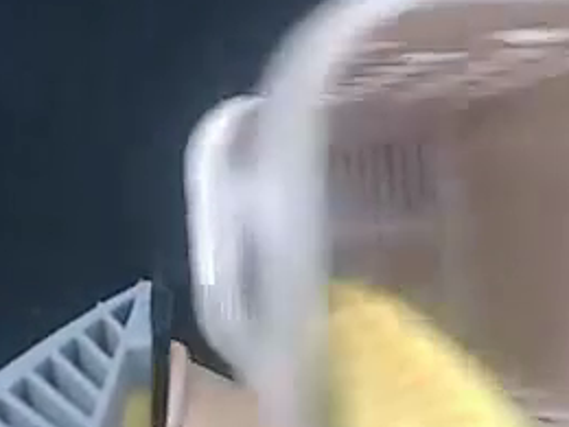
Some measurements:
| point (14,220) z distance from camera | 10.3 in |
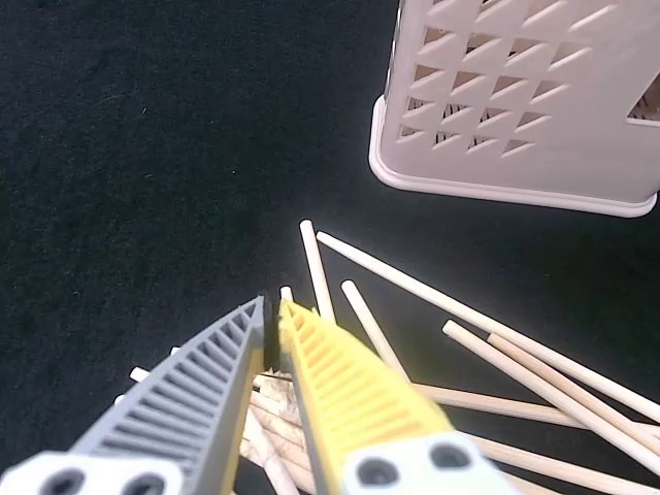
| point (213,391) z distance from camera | 3.7 in |
